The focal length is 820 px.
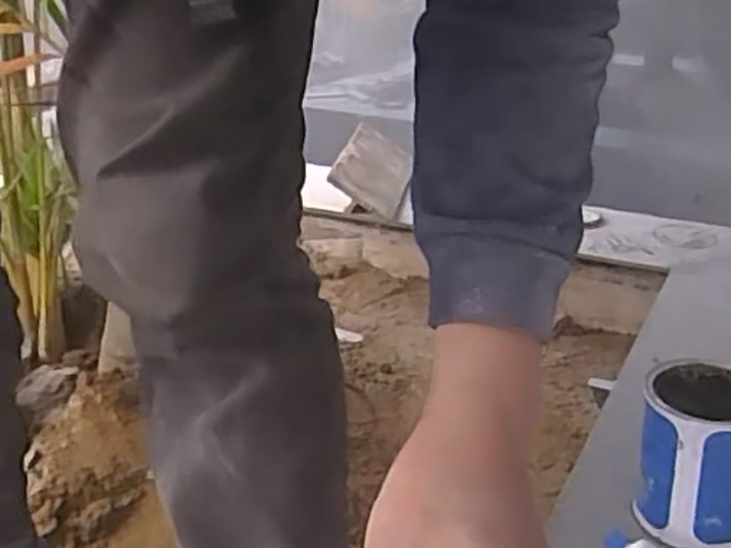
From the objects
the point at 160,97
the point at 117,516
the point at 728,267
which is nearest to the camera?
the point at 160,97

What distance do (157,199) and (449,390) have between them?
18.3 centimetres

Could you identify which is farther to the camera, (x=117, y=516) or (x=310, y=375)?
(x=117, y=516)

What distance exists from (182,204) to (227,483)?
0.157 metres

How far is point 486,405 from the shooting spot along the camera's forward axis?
0.315 metres

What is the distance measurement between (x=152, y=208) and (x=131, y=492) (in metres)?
0.491

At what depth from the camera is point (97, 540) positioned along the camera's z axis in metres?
0.809

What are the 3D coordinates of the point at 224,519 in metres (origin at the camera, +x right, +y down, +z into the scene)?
(-0.075, 0.135, 0.469)

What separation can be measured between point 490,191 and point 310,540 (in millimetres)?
248

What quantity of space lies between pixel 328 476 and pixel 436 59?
0.819 feet

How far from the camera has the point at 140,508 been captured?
82.7cm

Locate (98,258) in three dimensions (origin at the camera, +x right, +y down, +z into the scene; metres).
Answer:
(-0.127, -0.008, 0.420)

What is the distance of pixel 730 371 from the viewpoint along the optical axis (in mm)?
648

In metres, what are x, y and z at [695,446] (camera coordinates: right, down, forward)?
(0.251, 0.131, 0.599)

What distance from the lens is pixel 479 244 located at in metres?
0.336

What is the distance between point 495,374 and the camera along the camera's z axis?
1.049 ft

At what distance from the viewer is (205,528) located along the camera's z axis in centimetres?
46.6

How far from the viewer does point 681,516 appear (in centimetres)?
62.1

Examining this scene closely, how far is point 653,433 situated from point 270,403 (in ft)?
1.061

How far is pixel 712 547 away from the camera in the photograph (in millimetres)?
635

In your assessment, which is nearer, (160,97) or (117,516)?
(160,97)

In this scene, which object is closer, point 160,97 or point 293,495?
point 160,97

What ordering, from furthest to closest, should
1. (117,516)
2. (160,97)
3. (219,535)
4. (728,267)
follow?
(728,267), (117,516), (219,535), (160,97)
